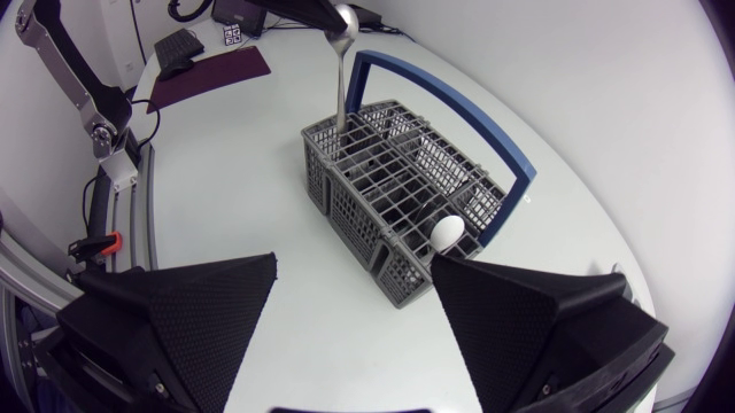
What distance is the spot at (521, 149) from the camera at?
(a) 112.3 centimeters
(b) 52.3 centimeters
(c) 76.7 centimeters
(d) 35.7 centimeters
b

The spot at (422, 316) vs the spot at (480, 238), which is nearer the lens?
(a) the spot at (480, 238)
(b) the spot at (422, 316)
a

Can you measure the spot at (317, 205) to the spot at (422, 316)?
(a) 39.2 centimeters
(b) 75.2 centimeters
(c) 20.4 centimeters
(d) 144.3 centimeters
c

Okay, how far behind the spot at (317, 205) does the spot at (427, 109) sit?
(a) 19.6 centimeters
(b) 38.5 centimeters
a

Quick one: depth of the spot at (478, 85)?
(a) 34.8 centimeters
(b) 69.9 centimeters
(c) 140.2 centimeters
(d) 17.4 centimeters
b

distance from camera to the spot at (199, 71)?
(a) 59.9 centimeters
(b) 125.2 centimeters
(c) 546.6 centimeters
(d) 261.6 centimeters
a

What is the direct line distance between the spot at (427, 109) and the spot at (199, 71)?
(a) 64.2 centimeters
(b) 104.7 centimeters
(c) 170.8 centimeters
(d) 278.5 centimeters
a

